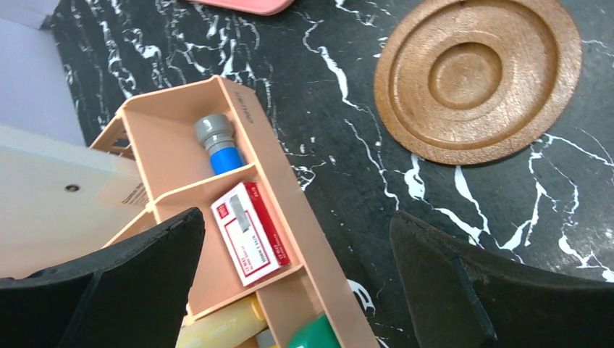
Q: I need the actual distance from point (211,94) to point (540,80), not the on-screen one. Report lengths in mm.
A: 226 mm.
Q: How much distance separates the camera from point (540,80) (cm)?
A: 16.8 cm.
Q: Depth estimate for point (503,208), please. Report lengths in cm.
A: 18.3 cm.
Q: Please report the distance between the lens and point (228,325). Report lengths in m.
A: 0.186 m.
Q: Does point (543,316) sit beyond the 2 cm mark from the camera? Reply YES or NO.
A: YES.
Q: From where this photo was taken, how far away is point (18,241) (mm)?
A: 243 mm.
